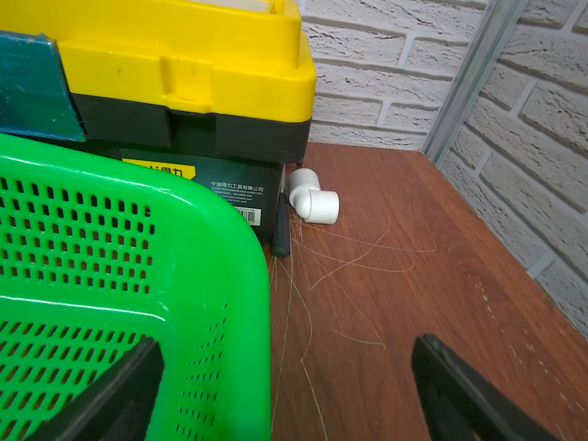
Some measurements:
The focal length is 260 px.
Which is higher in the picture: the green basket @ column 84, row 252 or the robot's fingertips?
the green basket @ column 84, row 252

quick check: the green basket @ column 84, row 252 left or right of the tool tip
left

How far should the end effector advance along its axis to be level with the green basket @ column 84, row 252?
0.073m

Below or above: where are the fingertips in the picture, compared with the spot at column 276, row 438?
above

